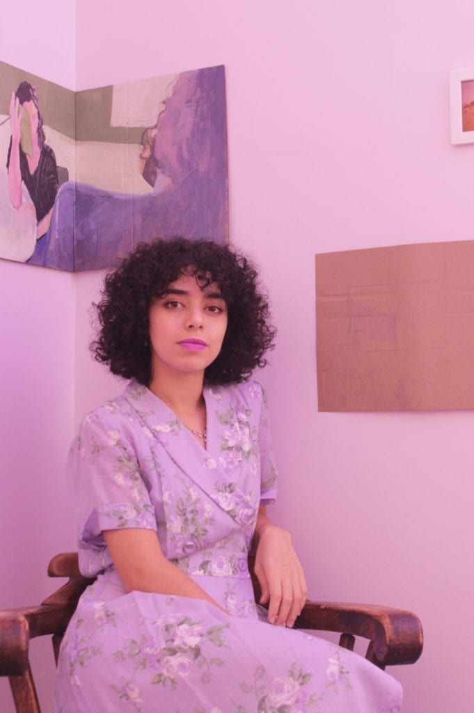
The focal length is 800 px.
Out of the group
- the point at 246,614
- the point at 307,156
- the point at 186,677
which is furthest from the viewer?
the point at 307,156

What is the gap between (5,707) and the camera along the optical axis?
5.10 ft

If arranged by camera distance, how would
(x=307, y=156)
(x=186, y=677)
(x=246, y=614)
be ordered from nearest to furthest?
(x=186, y=677), (x=246, y=614), (x=307, y=156)

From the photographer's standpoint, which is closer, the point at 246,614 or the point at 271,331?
the point at 246,614

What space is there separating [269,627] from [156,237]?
81cm

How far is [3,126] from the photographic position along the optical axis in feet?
5.13

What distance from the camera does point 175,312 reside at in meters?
1.41

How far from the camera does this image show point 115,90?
1741 mm

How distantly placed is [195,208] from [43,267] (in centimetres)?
34

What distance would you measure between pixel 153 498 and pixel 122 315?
0.35 meters

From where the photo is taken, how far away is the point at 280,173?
1.60 metres

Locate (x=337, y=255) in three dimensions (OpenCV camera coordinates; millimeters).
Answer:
(192, -194, 1534)

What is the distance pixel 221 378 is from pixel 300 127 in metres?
0.52

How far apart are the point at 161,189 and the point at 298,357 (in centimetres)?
46

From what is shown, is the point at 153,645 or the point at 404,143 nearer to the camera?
the point at 153,645

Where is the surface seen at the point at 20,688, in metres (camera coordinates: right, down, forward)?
(-0.30, 0.47, 1.12)

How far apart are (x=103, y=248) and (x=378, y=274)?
61cm

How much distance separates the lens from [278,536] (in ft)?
4.62

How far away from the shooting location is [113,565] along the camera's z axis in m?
1.33

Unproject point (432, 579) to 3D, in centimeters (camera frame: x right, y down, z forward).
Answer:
(35, 40, 145)

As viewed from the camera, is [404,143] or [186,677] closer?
[186,677]

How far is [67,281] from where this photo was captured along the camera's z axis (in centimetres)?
176

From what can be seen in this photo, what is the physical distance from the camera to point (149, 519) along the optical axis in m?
1.27
